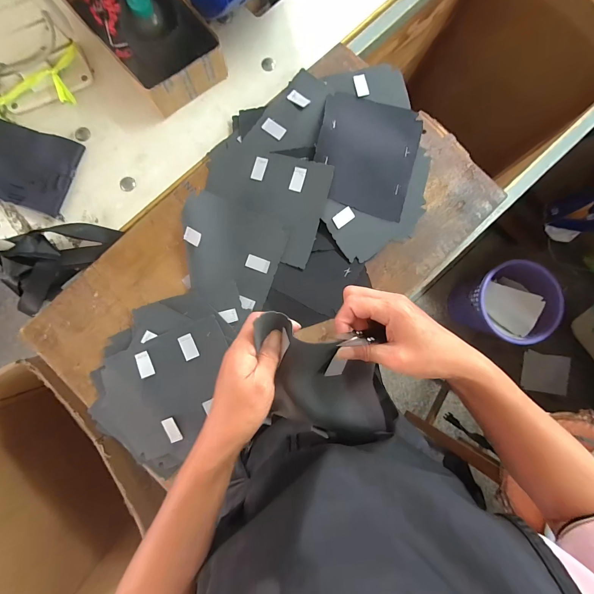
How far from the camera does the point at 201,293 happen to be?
45.4cm

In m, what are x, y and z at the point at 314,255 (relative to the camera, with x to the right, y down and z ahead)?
(0.028, -0.067, 0.473)

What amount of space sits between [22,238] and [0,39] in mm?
291

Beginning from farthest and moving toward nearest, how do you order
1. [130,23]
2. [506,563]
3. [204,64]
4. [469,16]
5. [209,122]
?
[469,16], [209,122], [204,64], [130,23], [506,563]

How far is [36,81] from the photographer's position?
48.6 cm

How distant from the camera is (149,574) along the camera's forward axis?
0.228 meters

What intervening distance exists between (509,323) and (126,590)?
1.223 metres

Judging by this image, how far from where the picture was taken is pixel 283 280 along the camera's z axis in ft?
1.556

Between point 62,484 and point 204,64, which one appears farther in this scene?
point 62,484

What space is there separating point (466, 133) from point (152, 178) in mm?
1089

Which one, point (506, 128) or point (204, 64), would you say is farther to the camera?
point (506, 128)

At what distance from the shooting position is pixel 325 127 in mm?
472

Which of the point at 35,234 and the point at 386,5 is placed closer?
the point at 35,234

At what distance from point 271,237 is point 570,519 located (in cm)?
45.9

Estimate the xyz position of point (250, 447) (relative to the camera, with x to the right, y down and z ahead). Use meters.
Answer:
(-0.066, 0.213, 0.415)

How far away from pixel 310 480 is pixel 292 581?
0.250 ft

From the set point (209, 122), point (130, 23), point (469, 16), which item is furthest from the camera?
point (469, 16)

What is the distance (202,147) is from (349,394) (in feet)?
1.512

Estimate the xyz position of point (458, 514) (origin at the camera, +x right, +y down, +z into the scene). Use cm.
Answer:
(10.7, 14.4, 19.4)

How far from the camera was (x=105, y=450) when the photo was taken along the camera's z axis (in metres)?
0.635

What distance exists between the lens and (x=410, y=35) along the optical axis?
689 millimetres

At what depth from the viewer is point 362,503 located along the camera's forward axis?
19.1 cm

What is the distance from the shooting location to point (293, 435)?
0.369m
